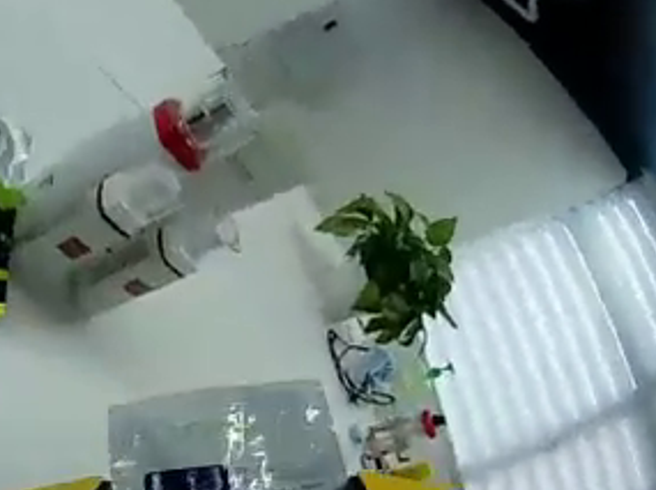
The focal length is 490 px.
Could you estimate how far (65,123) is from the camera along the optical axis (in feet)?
1.192

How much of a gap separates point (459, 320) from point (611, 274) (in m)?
0.942

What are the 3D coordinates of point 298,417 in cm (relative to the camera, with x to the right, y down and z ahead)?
(-0.7, 4.6, 12.3)

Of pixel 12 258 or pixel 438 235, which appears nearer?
pixel 12 258

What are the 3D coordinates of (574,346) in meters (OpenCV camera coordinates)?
(1.329, 0.506, 2.310)

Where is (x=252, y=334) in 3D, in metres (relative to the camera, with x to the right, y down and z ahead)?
(-0.096, 0.116, 0.614)

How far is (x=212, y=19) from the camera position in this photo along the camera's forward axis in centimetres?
271.6

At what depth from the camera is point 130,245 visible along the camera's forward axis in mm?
284

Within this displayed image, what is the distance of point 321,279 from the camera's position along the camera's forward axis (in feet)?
4.176

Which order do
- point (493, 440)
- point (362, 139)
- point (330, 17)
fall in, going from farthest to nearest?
point (330, 17) → point (362, 139) → point (493, 440)

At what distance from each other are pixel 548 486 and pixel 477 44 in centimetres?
288.1

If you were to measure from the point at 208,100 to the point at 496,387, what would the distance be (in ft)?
7.930

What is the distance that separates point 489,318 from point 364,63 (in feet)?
6.589

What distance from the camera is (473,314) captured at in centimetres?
251.9

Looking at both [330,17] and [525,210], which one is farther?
[330,17]

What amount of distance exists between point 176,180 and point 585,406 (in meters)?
2.549

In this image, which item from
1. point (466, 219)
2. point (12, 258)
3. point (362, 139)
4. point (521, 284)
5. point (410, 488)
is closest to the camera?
point (410, 488)

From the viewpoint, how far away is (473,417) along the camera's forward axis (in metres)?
2.296

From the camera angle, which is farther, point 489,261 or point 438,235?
point 489,261

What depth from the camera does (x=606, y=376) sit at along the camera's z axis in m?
2.200

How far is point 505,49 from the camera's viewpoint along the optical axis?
320.8 centimetres

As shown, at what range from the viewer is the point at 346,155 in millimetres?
3121

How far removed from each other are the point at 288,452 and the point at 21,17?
17.14 inches
